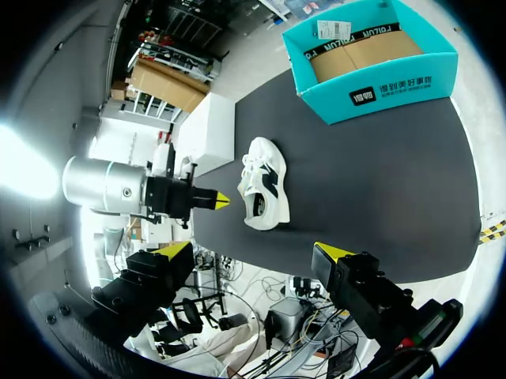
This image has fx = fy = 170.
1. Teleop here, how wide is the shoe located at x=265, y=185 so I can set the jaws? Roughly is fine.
129 millimetres
